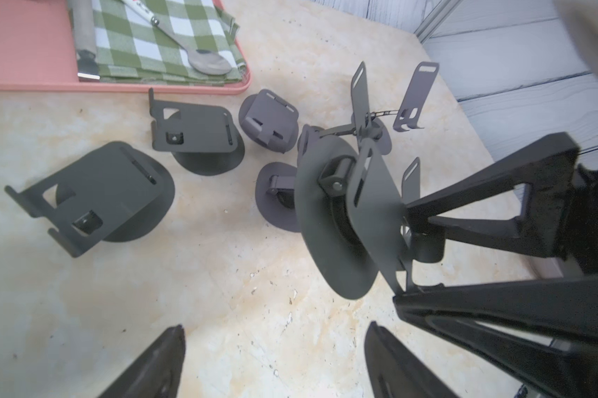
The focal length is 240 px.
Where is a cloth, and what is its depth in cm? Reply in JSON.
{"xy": [140, 55], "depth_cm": 24.4}
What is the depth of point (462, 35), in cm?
61.1
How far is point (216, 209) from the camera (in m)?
0.233
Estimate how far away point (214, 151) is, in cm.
23.6
